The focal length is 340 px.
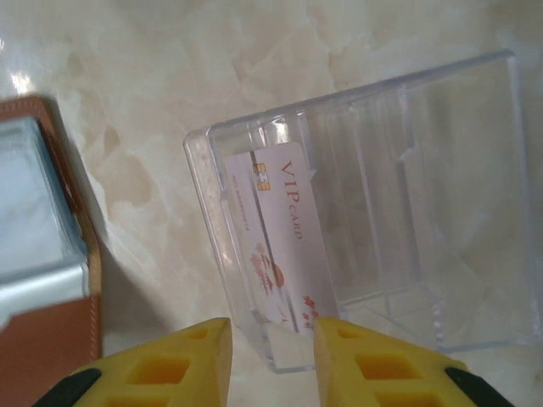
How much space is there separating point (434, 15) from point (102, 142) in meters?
0.170

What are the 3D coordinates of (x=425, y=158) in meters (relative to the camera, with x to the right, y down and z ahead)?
(0.078, -0.025, 0.169)

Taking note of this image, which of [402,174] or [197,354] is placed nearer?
[197,354]

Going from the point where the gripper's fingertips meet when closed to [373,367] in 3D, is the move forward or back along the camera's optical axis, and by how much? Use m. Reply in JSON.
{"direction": "back", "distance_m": 0.022}

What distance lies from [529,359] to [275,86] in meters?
0.213

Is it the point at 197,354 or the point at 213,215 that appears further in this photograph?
the point at 213,215

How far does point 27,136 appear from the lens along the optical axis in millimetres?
149

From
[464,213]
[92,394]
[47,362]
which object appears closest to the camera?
[92,394]

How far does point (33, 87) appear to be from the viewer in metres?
0.154

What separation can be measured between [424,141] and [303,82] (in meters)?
0.068

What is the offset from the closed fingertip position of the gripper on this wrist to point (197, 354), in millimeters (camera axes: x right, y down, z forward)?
(-16, -4, -24)

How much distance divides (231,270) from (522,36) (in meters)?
0.185

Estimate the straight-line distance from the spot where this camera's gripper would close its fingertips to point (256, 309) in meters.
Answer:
0.087

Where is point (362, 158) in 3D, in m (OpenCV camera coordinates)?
(0.046, -0.024, 0.168)

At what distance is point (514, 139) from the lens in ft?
0.557

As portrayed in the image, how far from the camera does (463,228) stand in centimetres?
17.7

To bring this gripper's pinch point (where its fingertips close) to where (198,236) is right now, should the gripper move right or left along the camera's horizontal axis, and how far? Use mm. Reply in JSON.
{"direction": "left", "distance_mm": 38}

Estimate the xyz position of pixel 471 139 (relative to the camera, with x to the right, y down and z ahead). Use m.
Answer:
(0.102, -0.035, 0.168)

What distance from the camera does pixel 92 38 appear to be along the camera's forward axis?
0.497ft

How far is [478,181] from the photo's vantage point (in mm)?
173

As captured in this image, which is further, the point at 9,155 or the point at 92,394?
the point at 9,155

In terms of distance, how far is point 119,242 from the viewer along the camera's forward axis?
0.557 feet

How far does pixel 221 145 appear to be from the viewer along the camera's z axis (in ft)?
0.535

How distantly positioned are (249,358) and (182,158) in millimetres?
115

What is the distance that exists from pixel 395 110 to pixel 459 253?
8.5 centimetres

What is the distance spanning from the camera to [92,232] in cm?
16.7

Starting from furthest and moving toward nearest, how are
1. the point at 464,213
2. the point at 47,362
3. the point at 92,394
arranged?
1. the point at 464,213
2. the point at 47,362
3. the point at 92,394
